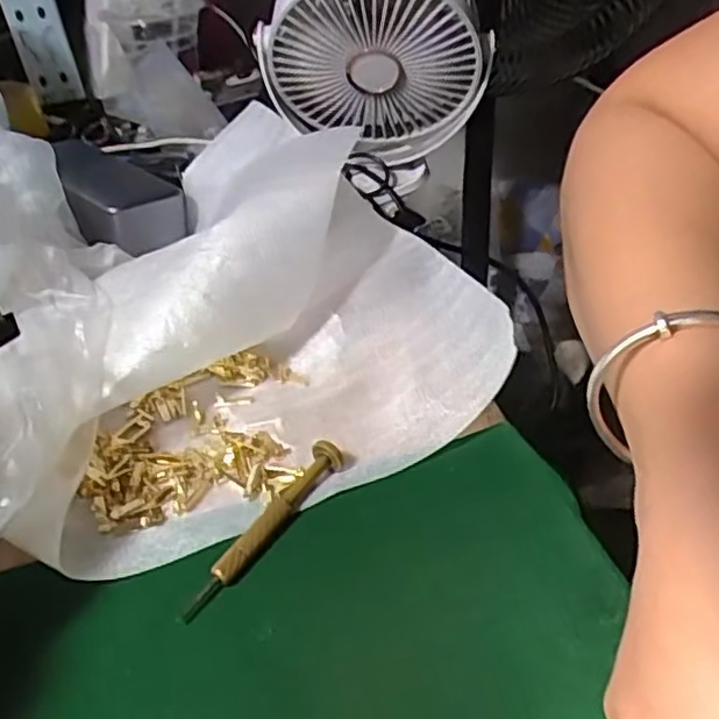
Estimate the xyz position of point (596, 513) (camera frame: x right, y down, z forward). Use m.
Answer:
(0.412, 0.268, 1.262)

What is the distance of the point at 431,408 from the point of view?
332 mm

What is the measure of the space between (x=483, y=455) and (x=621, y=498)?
3.452 feet

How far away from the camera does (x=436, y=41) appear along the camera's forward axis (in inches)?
19.36

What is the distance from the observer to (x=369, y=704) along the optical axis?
239 mm

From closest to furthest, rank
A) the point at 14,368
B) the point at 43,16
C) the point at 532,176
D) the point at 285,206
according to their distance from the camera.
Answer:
the point at 14,368 → the point at 285,206 → the point at 43,16 → the point at 532,176

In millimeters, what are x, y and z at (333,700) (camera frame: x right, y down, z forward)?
(-9, 113, 240)

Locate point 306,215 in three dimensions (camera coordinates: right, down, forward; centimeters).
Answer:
(-2.6, -7.2, 36.2)

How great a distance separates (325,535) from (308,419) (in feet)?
0.224

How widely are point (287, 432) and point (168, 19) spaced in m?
0.480

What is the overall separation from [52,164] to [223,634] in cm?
31.5

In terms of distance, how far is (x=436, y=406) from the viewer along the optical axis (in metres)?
0.331

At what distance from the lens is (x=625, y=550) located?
116.6 cm

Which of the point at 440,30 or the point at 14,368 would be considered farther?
the point at 440,30

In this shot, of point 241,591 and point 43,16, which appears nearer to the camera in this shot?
point 241,591

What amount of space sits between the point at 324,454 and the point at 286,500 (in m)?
0.028

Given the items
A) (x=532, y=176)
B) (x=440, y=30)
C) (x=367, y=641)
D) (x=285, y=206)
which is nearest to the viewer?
(x=367, y=641)

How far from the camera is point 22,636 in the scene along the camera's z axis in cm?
26.8

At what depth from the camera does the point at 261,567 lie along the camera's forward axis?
0.282 m

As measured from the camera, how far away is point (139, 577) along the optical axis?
0.283 metres

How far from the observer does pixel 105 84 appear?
0.650m

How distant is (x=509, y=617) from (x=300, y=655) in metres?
0.075
